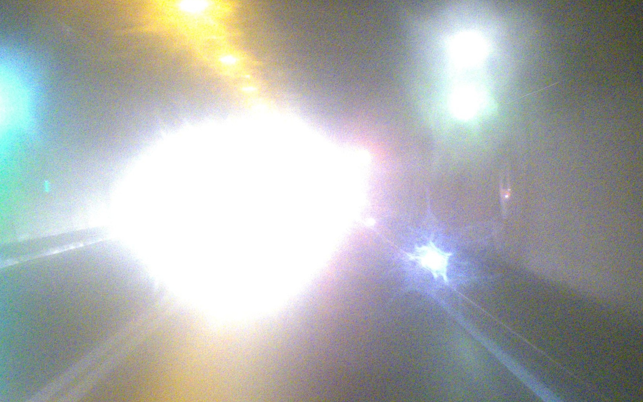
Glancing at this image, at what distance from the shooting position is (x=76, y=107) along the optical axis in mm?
37071

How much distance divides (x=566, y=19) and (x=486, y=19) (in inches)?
243

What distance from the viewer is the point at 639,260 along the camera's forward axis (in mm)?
14008

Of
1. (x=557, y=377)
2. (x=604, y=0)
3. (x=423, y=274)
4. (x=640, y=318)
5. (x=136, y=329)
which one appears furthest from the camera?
(x=423, y=274)

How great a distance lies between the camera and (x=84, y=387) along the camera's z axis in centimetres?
1002

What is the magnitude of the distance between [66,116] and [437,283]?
60.0 feet

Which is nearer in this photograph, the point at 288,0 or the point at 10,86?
the point at 288,0

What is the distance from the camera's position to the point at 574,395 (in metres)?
9.05

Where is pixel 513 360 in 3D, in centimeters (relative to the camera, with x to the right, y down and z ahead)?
(169, 139, 1169)

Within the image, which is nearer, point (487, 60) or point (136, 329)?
point (136, 329)

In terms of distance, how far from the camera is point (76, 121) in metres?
37.3

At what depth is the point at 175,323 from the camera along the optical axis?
48.5ft

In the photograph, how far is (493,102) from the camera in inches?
1035

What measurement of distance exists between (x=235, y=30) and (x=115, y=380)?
20.4 m

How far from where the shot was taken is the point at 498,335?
13694 millimetres

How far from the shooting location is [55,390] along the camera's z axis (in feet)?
32.0

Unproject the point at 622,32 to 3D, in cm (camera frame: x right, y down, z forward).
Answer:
(330, -184, 1461)

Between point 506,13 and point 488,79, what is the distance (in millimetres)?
4115

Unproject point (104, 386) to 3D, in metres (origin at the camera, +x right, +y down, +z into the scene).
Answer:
(-1.65, 1.40, 10.15)

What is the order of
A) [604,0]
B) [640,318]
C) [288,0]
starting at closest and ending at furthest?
1. [640,318]
2. [604,0]
3. [288,0]

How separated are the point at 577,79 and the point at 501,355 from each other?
20.5 ft

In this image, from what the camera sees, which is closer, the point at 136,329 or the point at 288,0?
the point at 136,329

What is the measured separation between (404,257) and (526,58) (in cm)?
711
